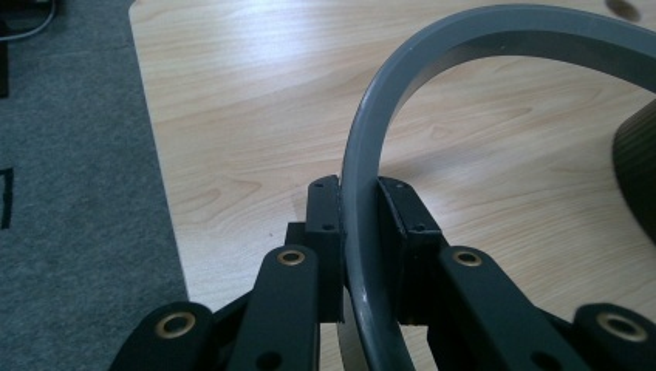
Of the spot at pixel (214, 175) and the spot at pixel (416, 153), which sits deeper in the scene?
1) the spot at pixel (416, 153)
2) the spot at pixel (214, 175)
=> 1
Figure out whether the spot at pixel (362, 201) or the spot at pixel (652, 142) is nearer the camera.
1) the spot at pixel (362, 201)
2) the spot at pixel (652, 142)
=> 1
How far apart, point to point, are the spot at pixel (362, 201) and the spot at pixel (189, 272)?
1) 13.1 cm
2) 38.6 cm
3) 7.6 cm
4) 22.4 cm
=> 1
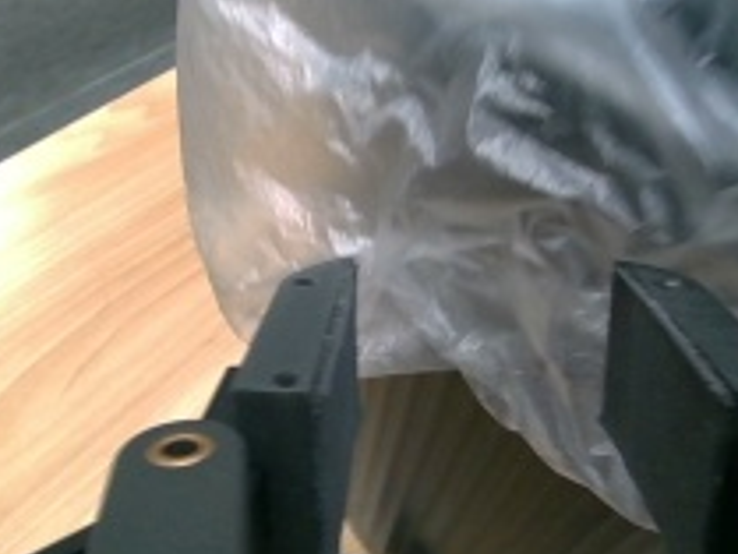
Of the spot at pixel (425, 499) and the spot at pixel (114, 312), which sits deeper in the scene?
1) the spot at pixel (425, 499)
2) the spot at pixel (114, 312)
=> 2
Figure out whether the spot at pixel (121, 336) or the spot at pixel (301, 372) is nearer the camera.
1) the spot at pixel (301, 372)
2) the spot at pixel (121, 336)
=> 1
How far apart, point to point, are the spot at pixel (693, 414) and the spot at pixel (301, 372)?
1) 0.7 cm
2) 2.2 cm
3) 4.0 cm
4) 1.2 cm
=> 3
